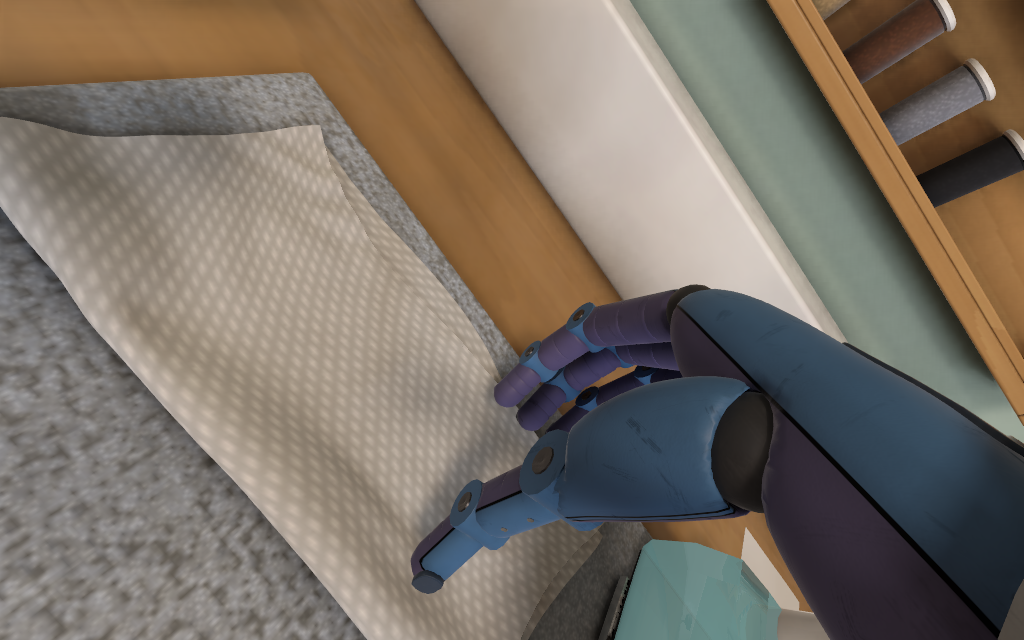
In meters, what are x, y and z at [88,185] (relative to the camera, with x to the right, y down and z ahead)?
(-0.164, -0.052, 0.164)

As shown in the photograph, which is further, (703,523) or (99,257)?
(703,523)

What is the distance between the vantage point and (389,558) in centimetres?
18.0

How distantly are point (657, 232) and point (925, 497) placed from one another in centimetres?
34.4

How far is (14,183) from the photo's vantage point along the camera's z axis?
14.6 cm

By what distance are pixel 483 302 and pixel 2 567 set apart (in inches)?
9.33

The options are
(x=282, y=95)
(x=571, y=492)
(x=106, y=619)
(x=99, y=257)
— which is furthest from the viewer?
(x=282, y=95)

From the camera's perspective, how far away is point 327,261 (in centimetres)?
22.1

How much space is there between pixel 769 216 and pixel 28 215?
461mm

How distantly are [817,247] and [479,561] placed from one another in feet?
1.216

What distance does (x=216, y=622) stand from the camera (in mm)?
147

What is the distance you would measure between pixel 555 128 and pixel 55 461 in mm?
373

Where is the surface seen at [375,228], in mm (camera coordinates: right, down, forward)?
(-80, -54, 250)

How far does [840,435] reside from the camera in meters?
0.064

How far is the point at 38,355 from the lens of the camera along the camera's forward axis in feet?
0.472

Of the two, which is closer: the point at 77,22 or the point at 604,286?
the point at 77,22

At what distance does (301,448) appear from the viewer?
0.173 metres

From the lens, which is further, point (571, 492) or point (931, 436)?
point (571, 492)

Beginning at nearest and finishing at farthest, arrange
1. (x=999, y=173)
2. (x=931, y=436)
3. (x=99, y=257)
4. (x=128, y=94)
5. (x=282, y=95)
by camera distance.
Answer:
(x=931, y=436)
(x=99, y=257)
(x=128, y=94)
(x=282, y=95)
(x=999, y=173)

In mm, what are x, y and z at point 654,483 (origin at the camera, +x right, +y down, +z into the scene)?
(29, 33, 86)

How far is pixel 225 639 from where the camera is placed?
146 mm

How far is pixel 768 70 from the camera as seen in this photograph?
1.083 feet

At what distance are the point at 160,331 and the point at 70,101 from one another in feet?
0.360
